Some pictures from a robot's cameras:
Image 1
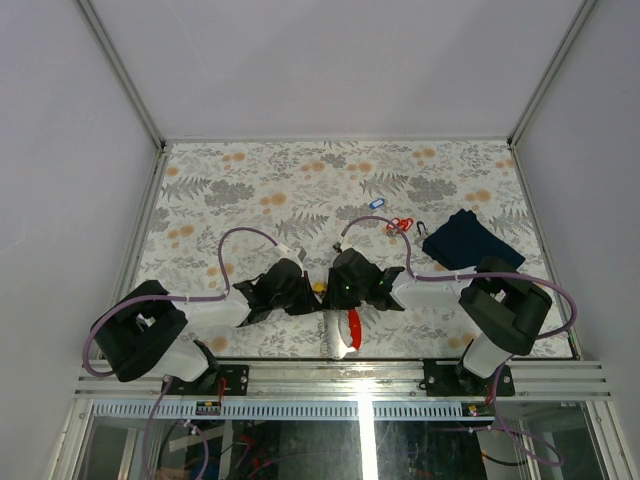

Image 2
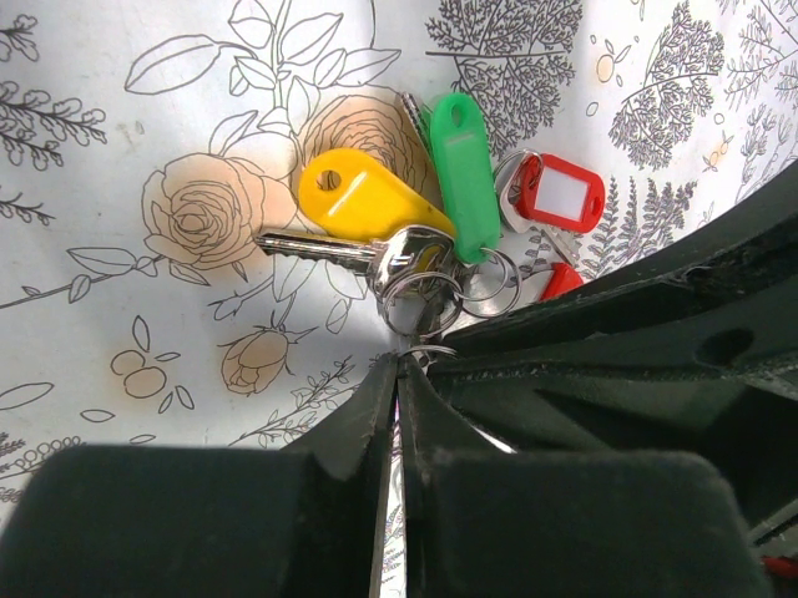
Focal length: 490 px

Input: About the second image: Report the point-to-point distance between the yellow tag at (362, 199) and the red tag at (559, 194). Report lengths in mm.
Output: 81mm.
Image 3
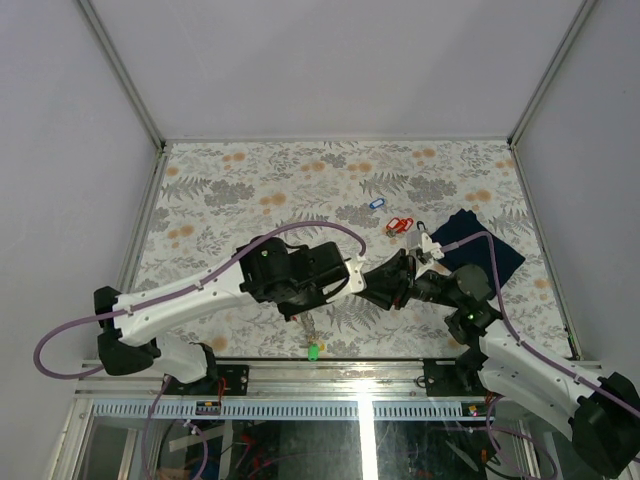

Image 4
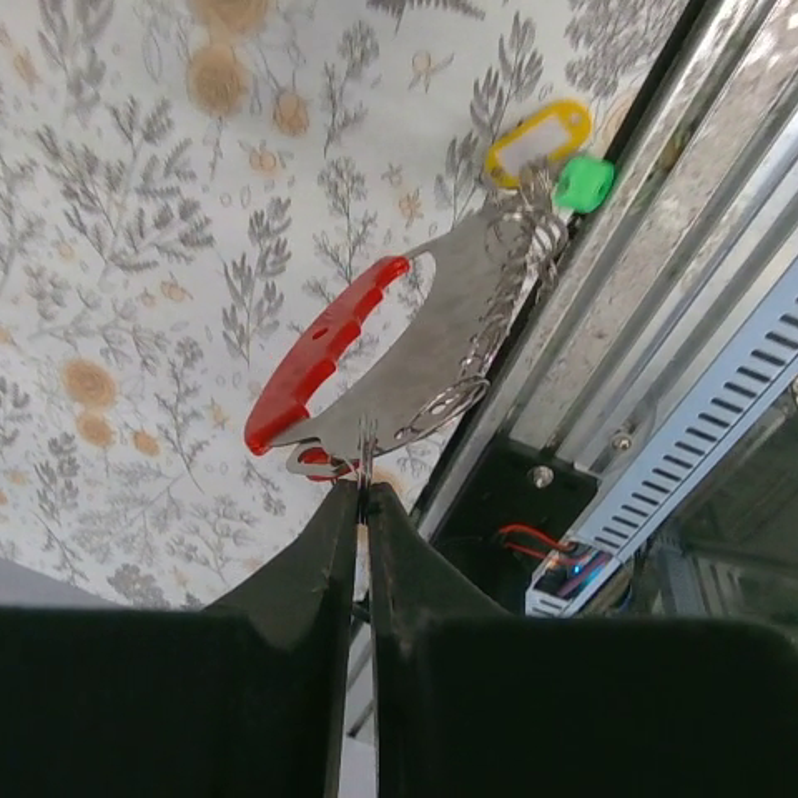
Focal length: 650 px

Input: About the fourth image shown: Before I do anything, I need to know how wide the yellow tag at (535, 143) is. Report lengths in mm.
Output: 25mm.
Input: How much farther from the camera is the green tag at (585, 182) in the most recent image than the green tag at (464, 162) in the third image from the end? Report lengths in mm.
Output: 145mm.
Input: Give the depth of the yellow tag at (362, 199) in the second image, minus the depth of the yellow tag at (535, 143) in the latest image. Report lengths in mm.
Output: -168mm.
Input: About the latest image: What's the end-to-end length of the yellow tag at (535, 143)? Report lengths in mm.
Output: 50mm.
